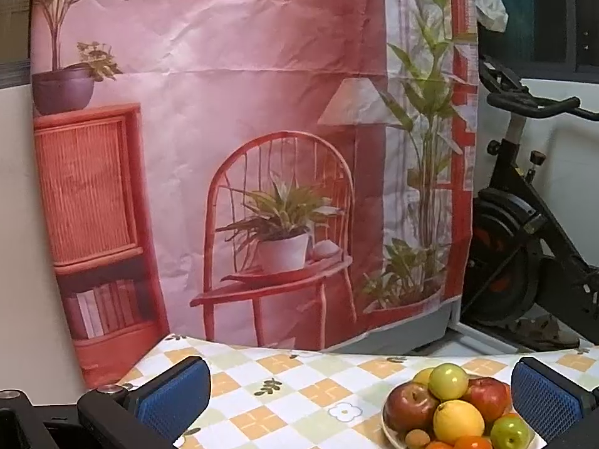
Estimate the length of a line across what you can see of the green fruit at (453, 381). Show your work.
Actual span ≈ 4.7 cm
Opposite edges: (428, 381), (468, 381)
Span in the image = 468 - 428 = 40 px
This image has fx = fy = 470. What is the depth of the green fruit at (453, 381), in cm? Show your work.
Depth = focal length · actual span / span in the image = 470 · 4.7 / 40 = 55.2 cm
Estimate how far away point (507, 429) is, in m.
0.47
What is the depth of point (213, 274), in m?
1.01
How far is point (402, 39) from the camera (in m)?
1.18
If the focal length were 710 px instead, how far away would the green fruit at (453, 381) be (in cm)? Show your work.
Depth = focal length · actual span / span in the image = 710 · 4.7 / 40 = 83.4 cm
